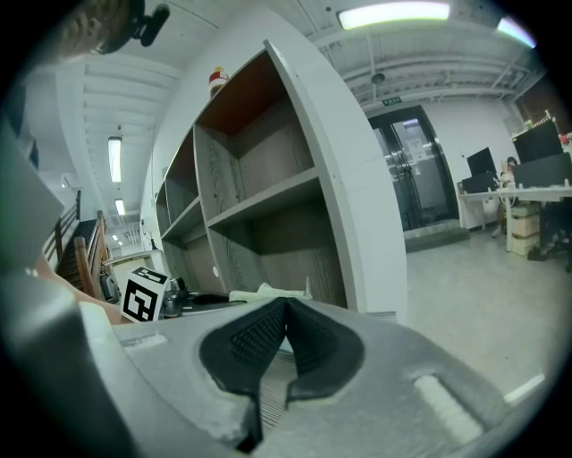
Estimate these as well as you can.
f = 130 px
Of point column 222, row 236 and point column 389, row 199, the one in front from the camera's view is point column 389, row 199.
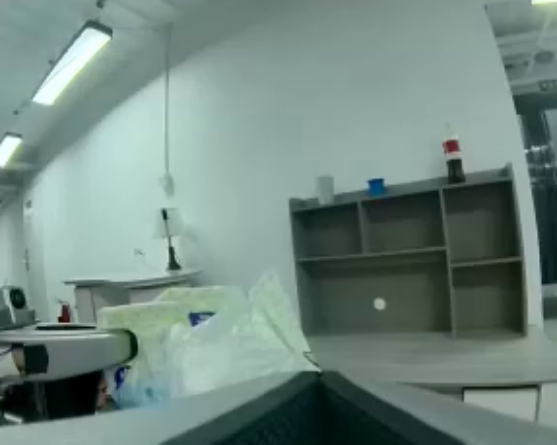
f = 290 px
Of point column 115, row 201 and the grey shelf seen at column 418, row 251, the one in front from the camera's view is the grey shelf seen at column 418, row 251.
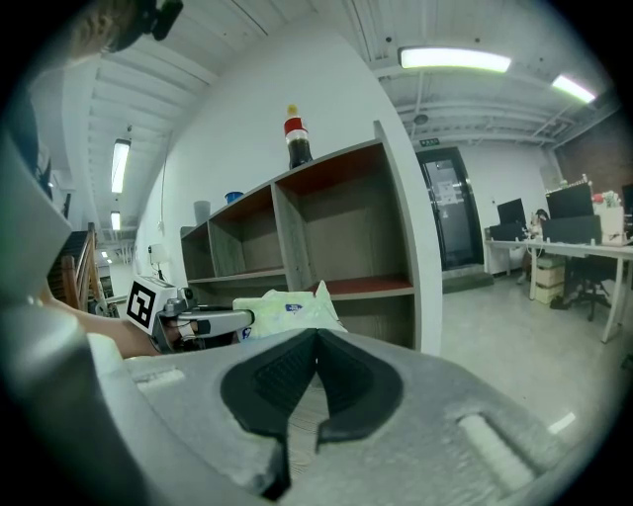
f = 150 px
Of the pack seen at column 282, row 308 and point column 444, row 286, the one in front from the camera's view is the pack seen at column 282, row 308.
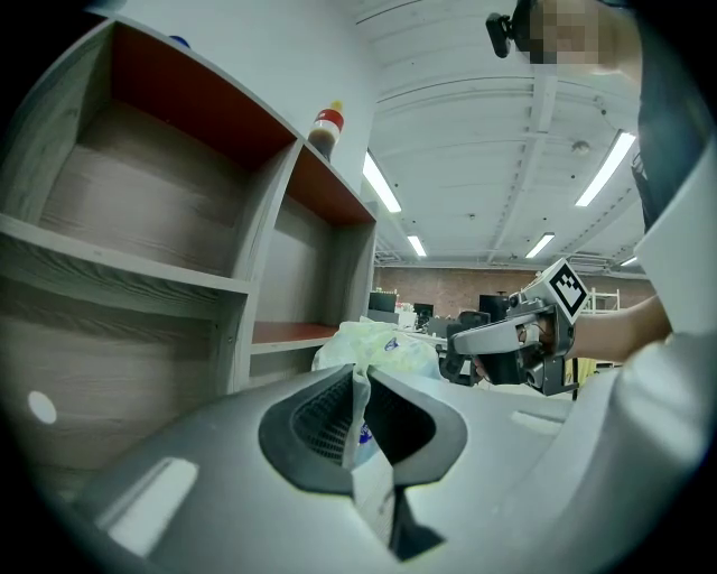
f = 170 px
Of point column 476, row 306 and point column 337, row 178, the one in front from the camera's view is point column 337, row 178.
